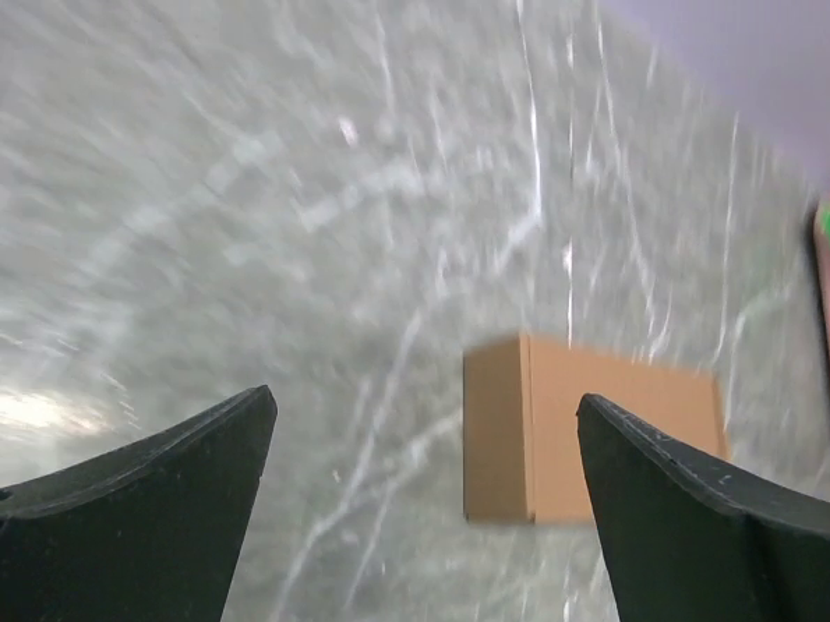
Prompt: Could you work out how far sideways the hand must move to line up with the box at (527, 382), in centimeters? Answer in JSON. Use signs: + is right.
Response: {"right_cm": 4.7}

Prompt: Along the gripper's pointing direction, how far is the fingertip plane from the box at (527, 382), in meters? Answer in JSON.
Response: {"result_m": 0.077}

